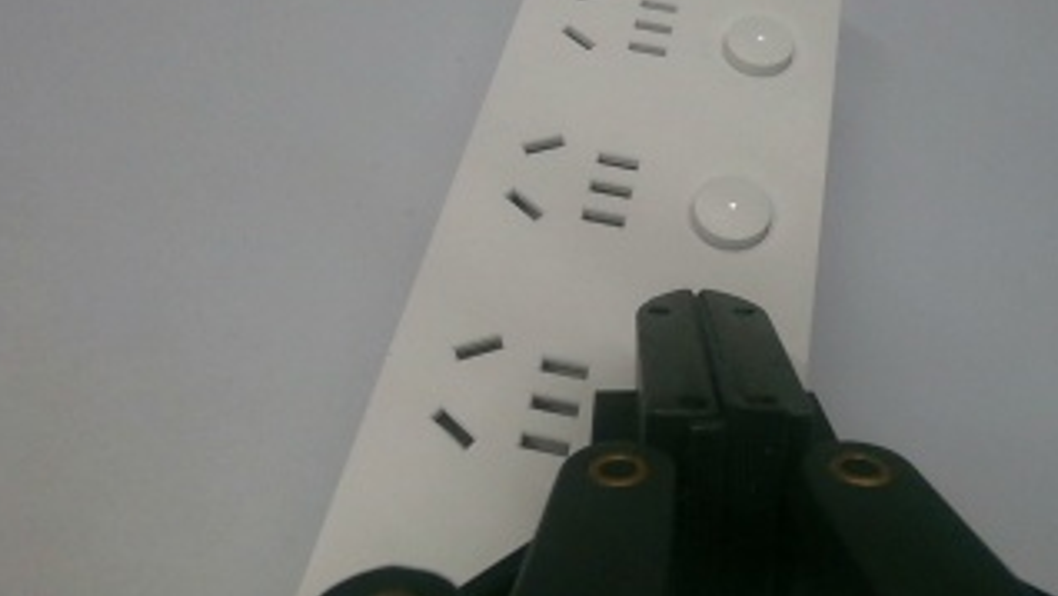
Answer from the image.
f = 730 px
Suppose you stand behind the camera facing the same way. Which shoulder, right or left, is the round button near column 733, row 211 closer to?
right
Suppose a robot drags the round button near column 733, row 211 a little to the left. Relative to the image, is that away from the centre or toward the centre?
toward the centre
